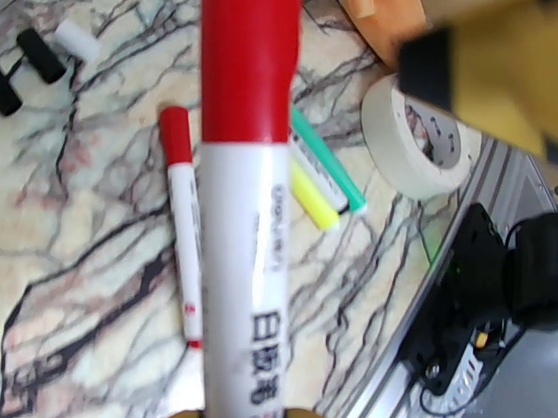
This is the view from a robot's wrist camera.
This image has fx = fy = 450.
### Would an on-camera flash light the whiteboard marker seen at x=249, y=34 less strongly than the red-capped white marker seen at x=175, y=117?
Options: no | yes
no

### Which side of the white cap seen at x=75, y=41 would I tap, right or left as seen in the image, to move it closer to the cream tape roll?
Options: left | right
left

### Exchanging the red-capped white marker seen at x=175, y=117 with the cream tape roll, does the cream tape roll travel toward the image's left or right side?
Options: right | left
left

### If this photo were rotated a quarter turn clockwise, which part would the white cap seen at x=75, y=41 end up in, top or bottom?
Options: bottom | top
top

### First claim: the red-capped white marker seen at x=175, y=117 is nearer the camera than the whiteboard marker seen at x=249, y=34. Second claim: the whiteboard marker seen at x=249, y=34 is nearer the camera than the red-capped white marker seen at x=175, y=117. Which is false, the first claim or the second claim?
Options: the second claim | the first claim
the first claim

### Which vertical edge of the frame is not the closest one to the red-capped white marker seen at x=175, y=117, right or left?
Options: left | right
right

